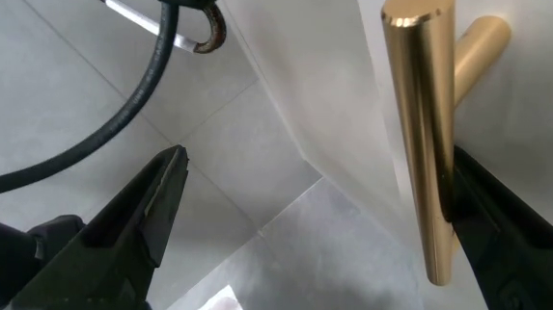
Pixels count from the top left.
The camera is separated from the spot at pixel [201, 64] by 649 mm.
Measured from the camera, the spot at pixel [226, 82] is 691 mm away.
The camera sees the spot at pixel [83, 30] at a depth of 539 mm.
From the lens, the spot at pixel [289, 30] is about 454 mm away.
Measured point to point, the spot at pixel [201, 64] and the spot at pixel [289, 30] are 260 mm apart.
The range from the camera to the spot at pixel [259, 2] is 471 mm.
